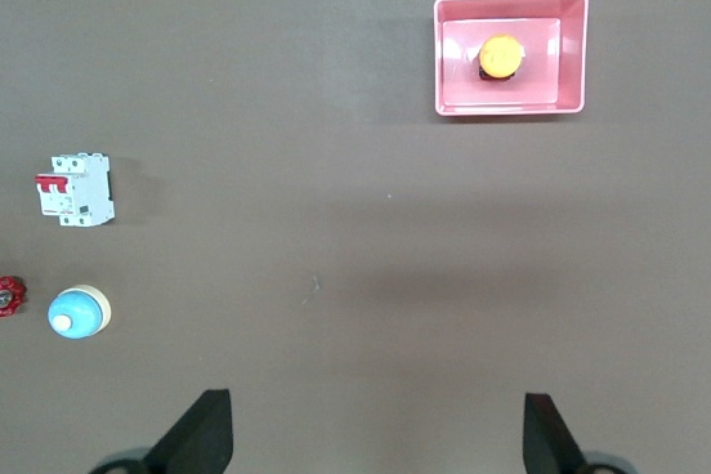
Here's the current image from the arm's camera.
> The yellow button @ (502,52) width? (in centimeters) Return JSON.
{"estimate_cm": 4}
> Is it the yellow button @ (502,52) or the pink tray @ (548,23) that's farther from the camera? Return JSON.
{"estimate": "pink tray"}
